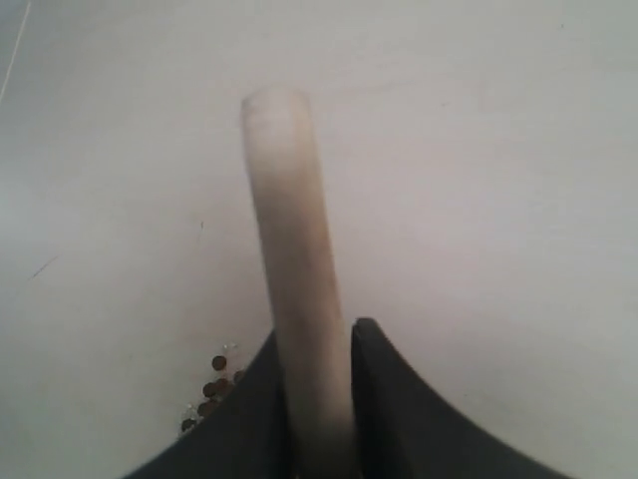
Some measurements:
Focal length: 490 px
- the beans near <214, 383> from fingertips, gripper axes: left by 5.4 cm, then down by 9.8 cm, then forward by 11.4 cm
